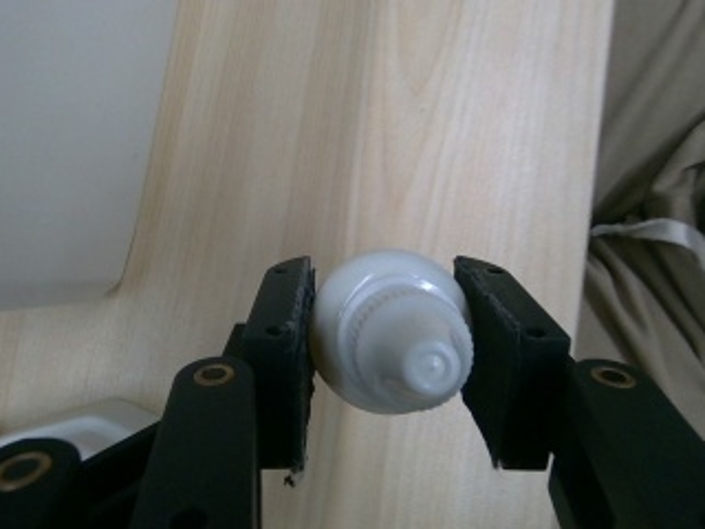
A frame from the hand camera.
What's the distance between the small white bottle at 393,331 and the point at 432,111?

I'd say 4.4 in.

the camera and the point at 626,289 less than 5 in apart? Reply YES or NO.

NO

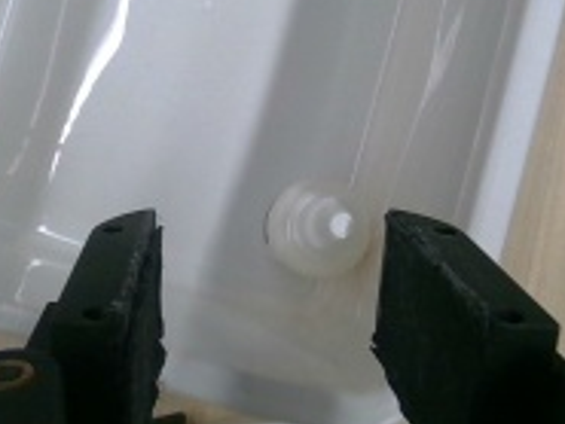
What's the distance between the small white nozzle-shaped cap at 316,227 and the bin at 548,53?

I'd say 4.7 in.

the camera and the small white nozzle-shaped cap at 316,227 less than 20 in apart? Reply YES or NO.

YES

